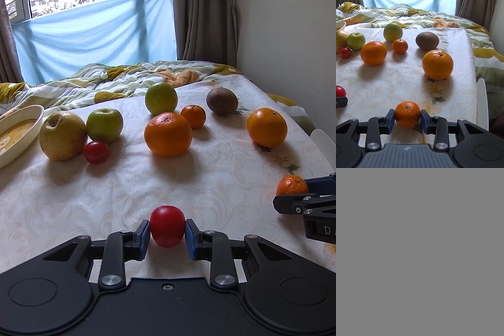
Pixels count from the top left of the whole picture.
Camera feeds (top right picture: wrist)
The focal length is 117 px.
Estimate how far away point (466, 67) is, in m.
0.214
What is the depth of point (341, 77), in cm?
22.0
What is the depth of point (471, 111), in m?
0.151
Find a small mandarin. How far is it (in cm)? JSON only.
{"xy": [407, 116], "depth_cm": 13.2}
